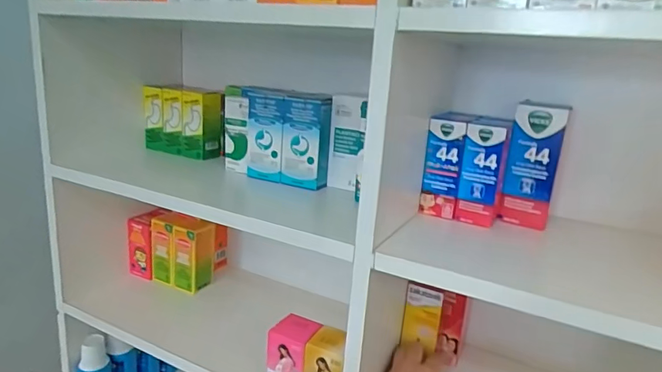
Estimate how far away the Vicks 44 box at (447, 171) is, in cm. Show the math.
Edges: (455, 112), (431, 215)
Real span ~ 12.8 cm
Span in pixels = sqrt((455 - 431)**2 + (215 - 112)**2) = 106 px
Focal length ~ 460 px
Distance = focal length * real span / span in pixels = 460 * 12.8 / 106 = 55.5 cm
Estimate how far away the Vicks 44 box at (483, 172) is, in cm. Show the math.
Edges: (490, 117), (472, 224)
Real span ~ 12.7 cm
Span in pixels = sqrt((490 - 472)**2 + (224 - 117)**2) = 109 px
Distance = focal length * real span / span in pixels = 460 * 12.7 / 109 = 53.6 cm
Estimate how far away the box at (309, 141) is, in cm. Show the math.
Edges: (308, 93), (301, 188)
Real span ~ 12.9 cm
Span in pixels = sqrt((308 - 301)**2 + (188 - 93)**2) = 95 px
Distance = focal length * real span / span in pixels = 460 * 12.9 / 95 = 62.5 cm
